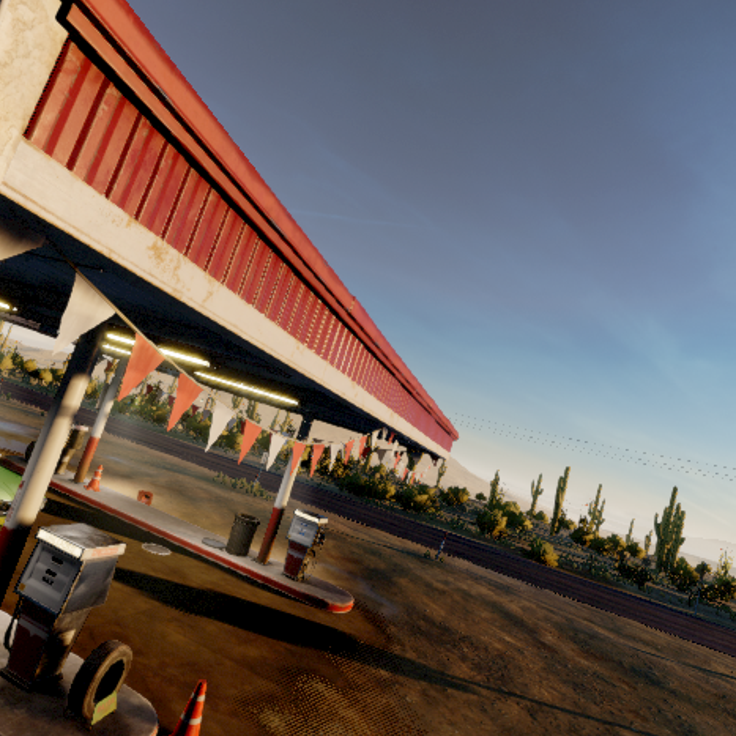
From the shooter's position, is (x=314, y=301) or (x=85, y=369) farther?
(x=85, y=369)

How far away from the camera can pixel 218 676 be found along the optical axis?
6931 mm

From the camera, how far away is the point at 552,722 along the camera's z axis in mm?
8997

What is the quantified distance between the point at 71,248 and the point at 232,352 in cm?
335

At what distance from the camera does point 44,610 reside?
16.9 feet

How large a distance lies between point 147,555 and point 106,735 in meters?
6.39

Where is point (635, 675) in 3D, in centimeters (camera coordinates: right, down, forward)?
(670, 776, 1308)

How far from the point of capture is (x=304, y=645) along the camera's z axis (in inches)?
351

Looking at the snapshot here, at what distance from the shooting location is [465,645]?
38.0 feet

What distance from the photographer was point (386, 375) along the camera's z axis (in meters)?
6.34

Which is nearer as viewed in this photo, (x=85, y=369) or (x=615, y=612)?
(x=85, y=369)

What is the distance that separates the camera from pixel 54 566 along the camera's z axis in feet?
17.1

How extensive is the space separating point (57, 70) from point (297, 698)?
799 centimetres

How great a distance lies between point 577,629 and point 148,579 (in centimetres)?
1272

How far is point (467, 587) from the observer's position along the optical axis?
16.6 m

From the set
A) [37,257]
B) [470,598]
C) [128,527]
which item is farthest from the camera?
[470,598]

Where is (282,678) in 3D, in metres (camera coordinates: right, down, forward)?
(-1.32, 4.72, 7.62)

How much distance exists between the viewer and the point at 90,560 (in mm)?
5231

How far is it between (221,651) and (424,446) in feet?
16.6

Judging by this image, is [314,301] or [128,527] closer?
[314,301]

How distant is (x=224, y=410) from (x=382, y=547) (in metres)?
16.5

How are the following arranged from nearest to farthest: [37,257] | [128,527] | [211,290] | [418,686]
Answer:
[211,290] < [37,257] < [418,686] < [128,527]

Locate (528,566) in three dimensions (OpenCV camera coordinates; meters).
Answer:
(7.82, 9.79, 25.29)
